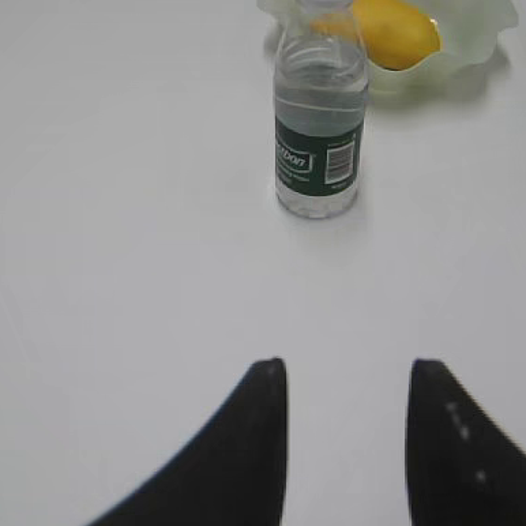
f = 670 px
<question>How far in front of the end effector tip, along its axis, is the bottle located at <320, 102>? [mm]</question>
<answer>I'd say 296mm.</answer>
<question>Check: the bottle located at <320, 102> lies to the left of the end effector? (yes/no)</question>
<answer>Yes</answer>
